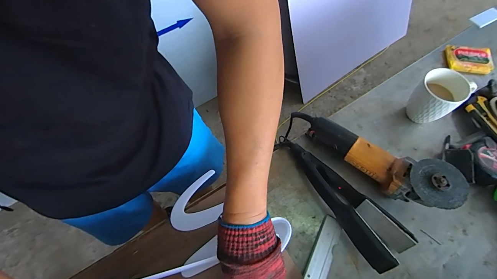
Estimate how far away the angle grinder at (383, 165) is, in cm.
49.8
